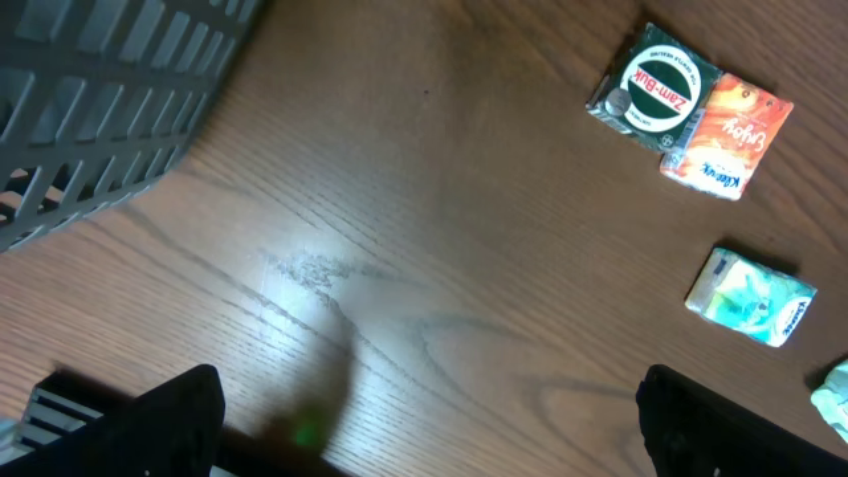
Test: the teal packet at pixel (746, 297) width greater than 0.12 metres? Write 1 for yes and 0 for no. 0
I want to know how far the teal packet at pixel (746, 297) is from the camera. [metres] 0.318 metres
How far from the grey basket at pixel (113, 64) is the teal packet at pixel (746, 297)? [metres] 0.406 metres
